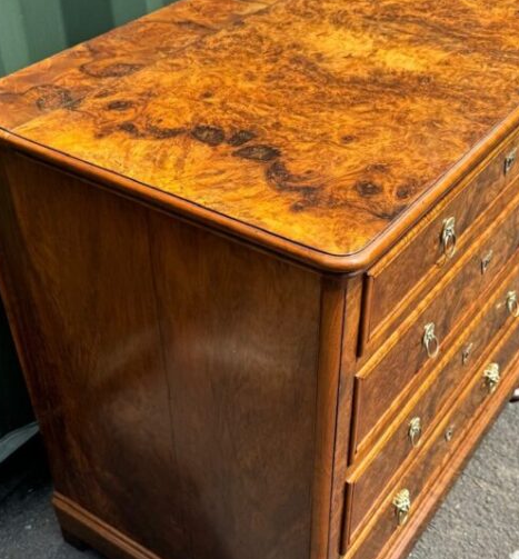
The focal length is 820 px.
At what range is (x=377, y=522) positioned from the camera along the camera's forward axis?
1721 millimetres

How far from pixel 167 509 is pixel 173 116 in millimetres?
855

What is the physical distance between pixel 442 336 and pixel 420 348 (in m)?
0.14

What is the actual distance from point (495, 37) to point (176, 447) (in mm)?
1054

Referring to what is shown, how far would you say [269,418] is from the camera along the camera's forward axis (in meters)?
1.38

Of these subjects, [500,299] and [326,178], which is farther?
[500,299]

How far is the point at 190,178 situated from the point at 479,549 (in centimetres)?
144

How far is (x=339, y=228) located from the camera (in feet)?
3.72

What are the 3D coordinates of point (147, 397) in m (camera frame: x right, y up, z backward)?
(-0.22, -0.23, -1.58)

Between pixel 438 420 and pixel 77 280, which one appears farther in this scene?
pixel 438 420

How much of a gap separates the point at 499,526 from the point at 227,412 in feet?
3.73

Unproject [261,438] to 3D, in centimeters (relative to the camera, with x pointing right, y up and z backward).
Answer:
(0, -28, -143)

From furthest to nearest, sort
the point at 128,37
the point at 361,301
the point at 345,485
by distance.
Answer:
the point at 128,37, the point at 345,485, the point at 361,301

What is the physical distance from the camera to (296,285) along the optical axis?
46.4 inches

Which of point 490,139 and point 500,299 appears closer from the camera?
point 490,139

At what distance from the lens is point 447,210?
54.5 inches

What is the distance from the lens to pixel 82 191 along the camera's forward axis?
1.36 meters

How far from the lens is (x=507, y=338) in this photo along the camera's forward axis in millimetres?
2175

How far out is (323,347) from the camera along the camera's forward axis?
47.6 inches

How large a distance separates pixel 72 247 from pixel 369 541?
88 cm

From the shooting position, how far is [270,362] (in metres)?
1.31

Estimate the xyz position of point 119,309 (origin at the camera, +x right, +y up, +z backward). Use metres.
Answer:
(-0.25, -0.05, -1.48)

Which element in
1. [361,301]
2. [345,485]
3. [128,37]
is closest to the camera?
[361,301]
